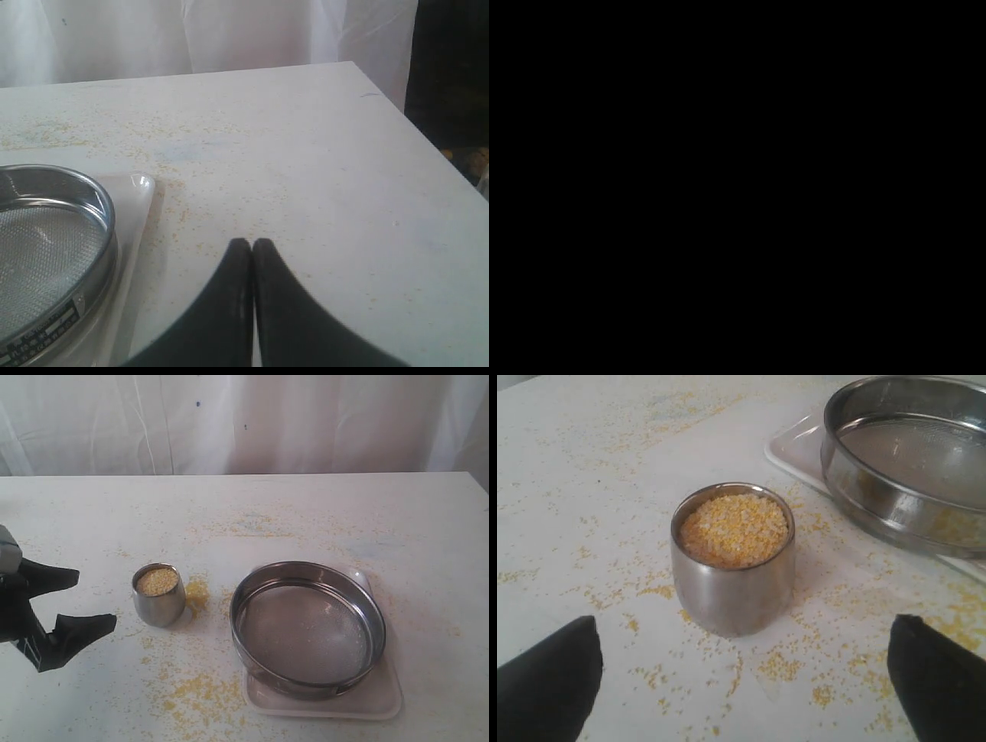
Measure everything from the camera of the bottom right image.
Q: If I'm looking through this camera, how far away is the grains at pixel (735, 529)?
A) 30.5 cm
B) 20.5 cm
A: B
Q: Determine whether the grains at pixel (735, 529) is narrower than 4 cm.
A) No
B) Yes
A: A
